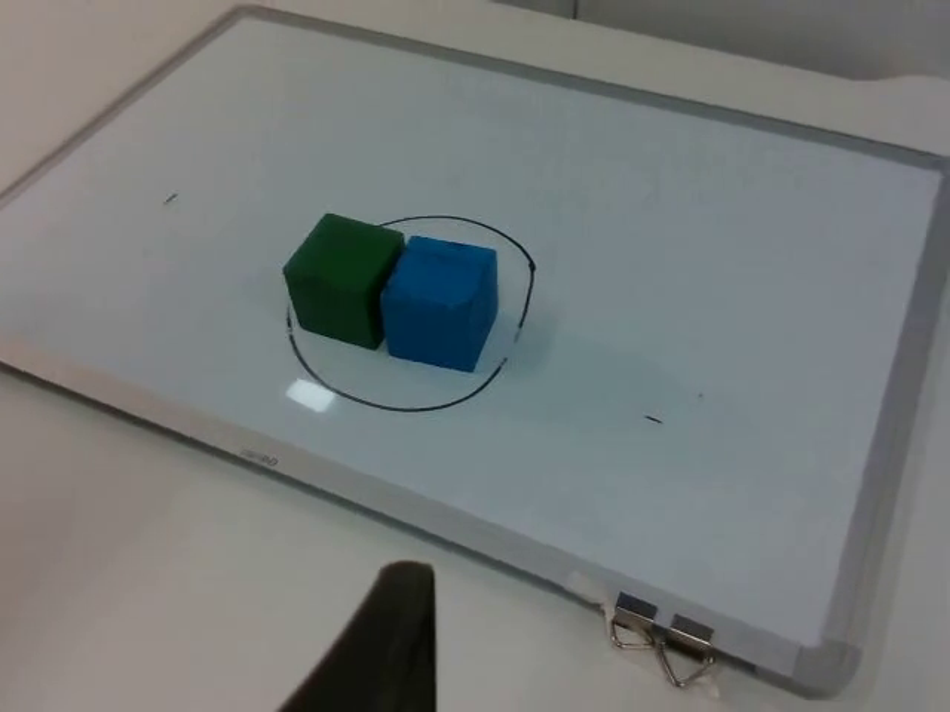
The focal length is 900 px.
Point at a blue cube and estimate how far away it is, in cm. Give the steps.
Pixel: (440, 295)
Edges: (427, 362), (451, 243)
Apparent size = √((451 - 427)² + (362 - 243)²) = 121 px
Physical size ≈ 6.6 cm
Depth = focal length × physical size / apparent size = 900 × 6.6 / 121 = 49.1 cm
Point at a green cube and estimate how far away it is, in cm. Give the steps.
Pixel: (337, 273)
Edges: (324, 334), (355, 220)
Apparent size = √((355 - 324)² + (334 - 220)²) = 118 px
Physical size ≈ 6.6 cm
Depth = focal length × physical size / apparent size = 900 × 6.6 / 118 = 50.3 cm
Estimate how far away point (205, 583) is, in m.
0.427
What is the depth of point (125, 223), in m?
0.600
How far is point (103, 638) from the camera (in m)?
0.413
